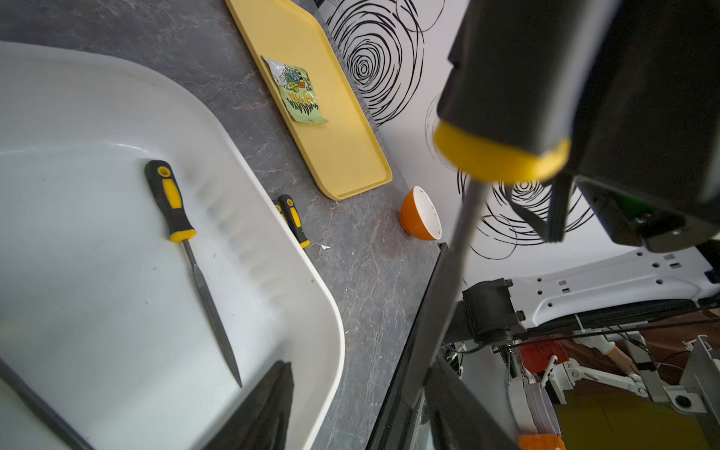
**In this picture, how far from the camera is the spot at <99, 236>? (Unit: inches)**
6.3 in

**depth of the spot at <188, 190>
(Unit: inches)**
8.3 in

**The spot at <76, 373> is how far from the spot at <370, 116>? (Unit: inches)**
26.5 in

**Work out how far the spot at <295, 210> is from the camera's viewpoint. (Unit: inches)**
11.5 in

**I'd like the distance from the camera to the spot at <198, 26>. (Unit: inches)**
11.8 in

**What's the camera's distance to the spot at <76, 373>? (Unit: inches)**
5.3 in

